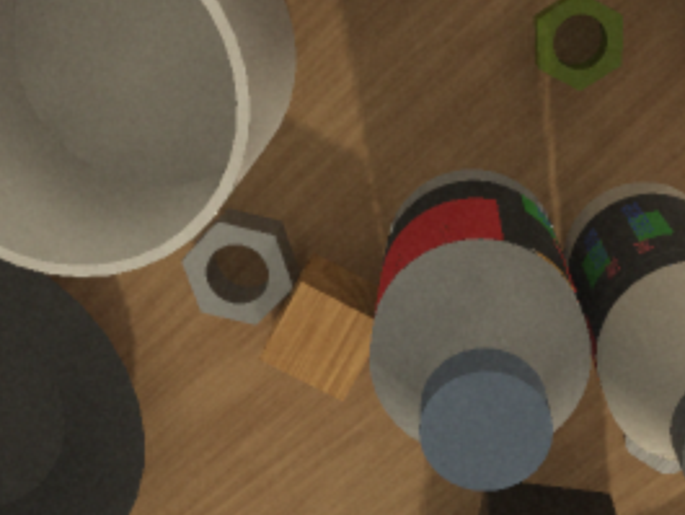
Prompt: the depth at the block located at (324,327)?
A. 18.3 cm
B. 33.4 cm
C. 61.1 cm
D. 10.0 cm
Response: B

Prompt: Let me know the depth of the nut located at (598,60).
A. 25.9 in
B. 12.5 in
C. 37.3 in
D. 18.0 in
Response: B

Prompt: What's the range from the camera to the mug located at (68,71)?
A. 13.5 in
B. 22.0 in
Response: A

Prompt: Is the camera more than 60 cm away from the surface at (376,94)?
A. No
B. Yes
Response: A

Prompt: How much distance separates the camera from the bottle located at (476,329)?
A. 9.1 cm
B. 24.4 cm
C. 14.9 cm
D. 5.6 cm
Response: B

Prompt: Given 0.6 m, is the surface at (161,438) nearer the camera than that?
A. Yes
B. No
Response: A

